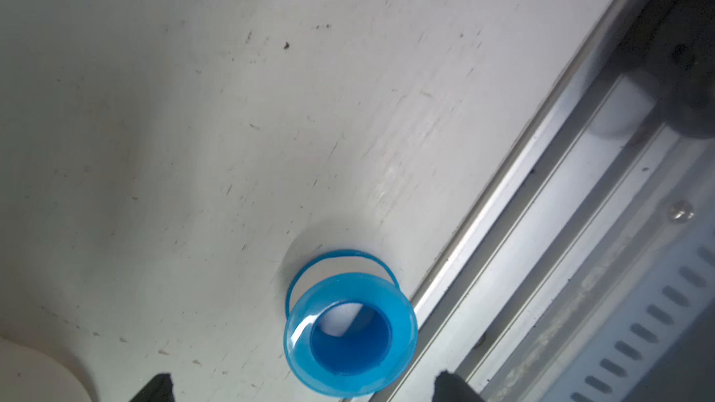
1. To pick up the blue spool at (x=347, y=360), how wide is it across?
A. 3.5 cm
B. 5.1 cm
B.
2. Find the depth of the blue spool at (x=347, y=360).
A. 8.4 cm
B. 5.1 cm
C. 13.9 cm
C.
